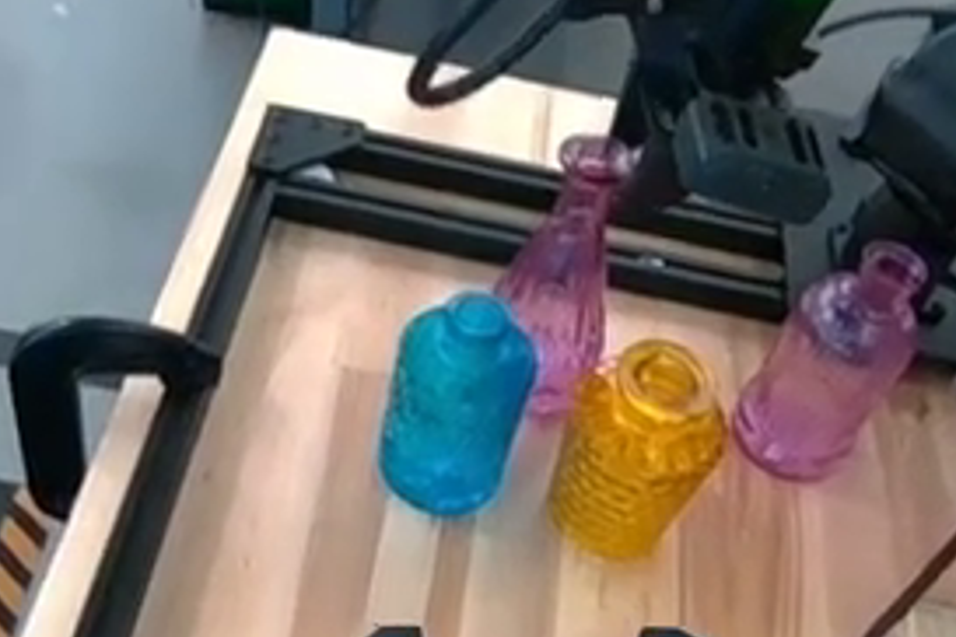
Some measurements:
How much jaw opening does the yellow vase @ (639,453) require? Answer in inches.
2.5 in
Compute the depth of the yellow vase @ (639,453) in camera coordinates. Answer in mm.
493 mm
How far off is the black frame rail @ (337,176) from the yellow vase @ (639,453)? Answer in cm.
30.1 cm
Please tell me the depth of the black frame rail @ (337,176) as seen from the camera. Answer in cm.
69.0 cm
